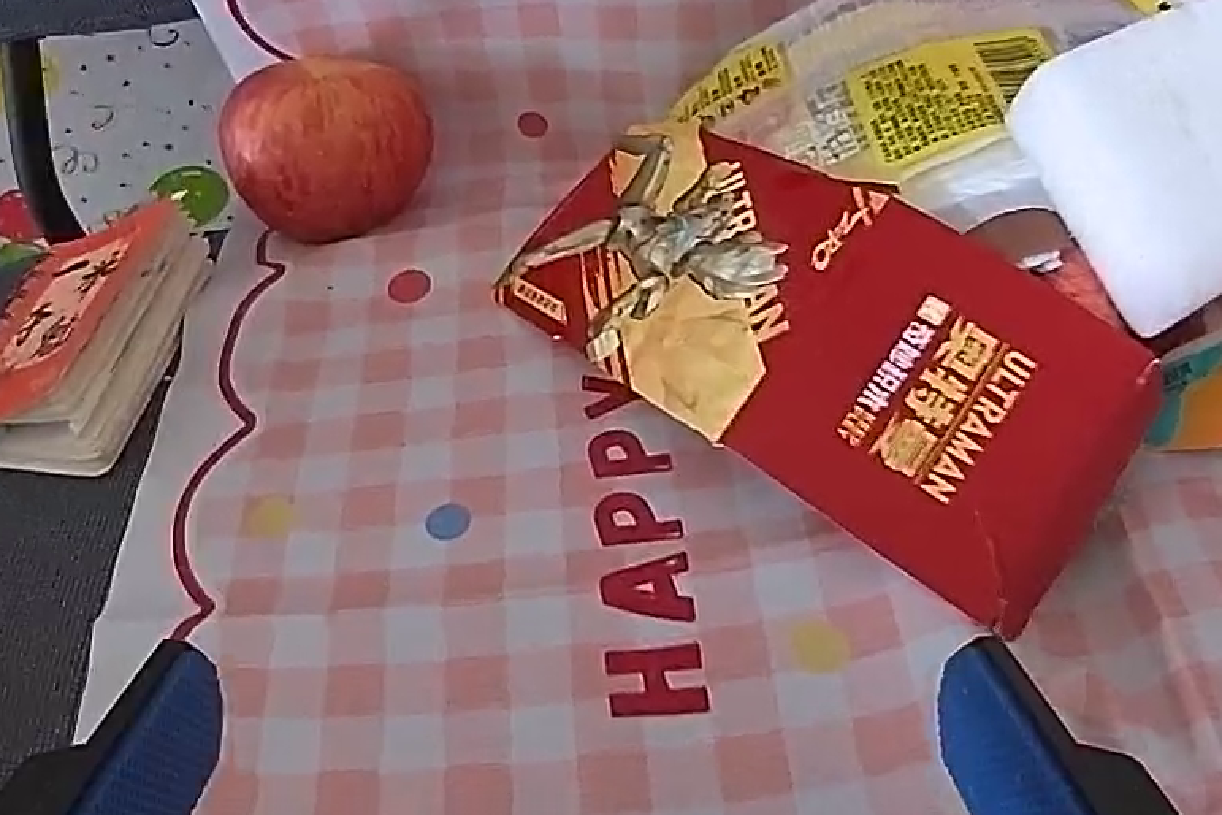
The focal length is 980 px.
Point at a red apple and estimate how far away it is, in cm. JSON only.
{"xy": [325, 146], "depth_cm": 33.2}
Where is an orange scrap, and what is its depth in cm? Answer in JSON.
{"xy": [1210, 400], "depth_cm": 24.1}
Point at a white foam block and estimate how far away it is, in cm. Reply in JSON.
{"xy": [1200, 146], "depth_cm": 19.7}
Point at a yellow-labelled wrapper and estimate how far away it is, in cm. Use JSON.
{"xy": [901, 91], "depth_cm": 27.1}
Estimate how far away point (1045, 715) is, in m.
0.090
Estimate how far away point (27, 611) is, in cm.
24.2
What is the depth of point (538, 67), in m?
0.372
